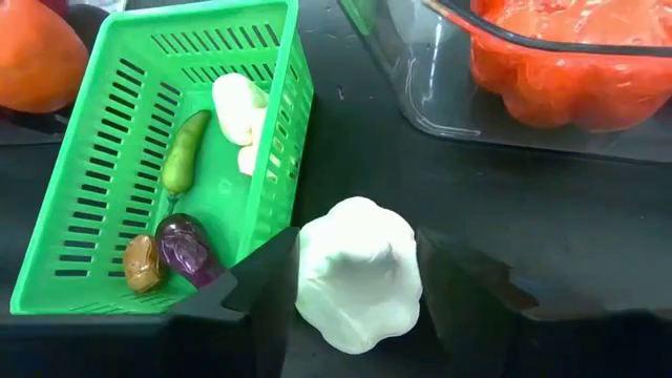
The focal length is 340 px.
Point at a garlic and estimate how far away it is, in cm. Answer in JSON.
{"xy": [360, 287], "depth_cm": 12.2}
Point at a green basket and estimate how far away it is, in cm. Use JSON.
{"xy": [166, 47], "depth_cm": 18.6}
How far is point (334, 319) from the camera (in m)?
0.129
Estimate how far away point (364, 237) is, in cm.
12.1
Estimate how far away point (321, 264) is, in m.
0.125
